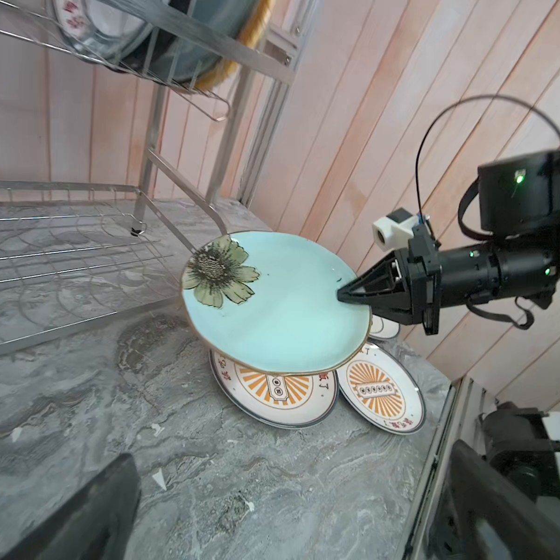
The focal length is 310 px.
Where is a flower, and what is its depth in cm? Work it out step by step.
Pixel: (216, 273)
Endpoints: (201, 247), (234, 302)
Size in pixels = √((234 - 201)² + (302 - 247)²) = 64 px
True size ≈ 7.0 cm
Distance from the camera = focal length · true size / size in pixels = 310 · 7.0 / 64 = 33.9 cm
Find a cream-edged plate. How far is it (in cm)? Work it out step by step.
Pixel: (294, 401)
Endpoints: (219, 384), (334, 404)
Size in pixels = √((334 - 219)² + (404 - 384)²) = 117 px
True size ≈ 16.4 cm
Distance from the camera = focal length · true size / size in pixels = 310 · 16.4 / 117 = 43.5 cm
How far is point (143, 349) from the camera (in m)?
0.404
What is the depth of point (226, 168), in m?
0.415
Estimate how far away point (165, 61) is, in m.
0.269
